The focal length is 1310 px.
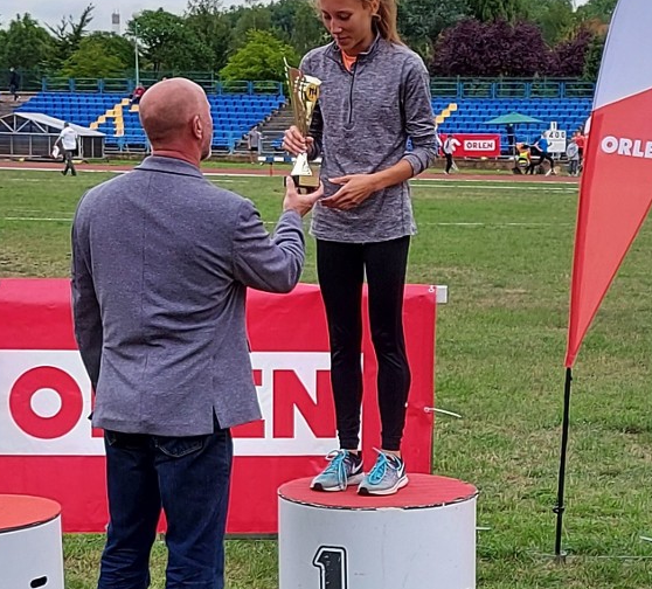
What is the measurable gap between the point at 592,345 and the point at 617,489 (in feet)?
13.8

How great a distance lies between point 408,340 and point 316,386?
49 centimetres

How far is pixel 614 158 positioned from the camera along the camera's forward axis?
540cm

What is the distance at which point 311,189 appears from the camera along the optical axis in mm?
4334

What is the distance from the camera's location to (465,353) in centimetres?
1065

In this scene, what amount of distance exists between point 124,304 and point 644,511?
11.9 ft

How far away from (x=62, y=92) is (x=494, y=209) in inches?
1420

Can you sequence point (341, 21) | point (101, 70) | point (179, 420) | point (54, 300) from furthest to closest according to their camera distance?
point (101, 70)
point (54, 300)
point (341, 21)
point (179, 420)

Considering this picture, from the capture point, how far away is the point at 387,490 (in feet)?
14.9

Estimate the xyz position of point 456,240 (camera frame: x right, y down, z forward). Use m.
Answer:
(1.94, -0.81, 19.42)

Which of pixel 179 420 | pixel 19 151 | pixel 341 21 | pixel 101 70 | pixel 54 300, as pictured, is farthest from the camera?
pixel 101 70

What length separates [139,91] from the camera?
51302 millimetres

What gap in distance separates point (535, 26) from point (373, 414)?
229ft

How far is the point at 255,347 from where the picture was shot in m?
6.21

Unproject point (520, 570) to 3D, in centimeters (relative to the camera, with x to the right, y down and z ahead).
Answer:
(85, 121, 568)

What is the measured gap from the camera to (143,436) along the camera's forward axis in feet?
12.8

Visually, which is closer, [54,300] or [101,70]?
[54,300]

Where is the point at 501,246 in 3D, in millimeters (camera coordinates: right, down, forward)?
(2504, -691, 18565)

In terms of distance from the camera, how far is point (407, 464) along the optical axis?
632 cm

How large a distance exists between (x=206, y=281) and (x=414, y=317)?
244 centimetres

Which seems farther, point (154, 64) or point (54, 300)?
point (154, 64)

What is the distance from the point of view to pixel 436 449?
7661mm

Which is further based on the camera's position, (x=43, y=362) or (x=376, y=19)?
(x=43, y=362)
